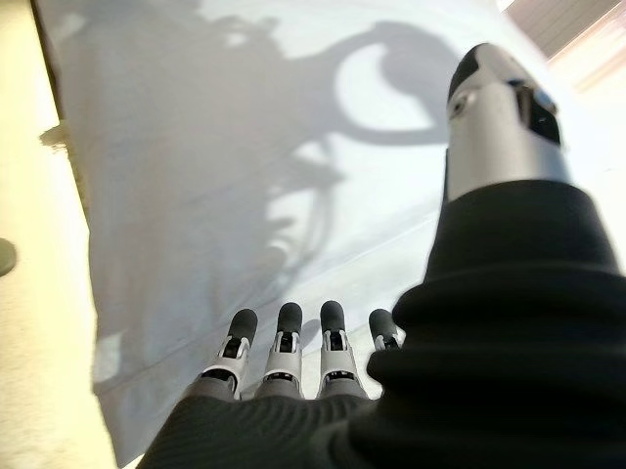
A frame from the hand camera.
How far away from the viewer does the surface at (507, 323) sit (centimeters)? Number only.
5

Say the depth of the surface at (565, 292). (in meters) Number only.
0.04

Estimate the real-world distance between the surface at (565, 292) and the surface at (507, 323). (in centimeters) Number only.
1

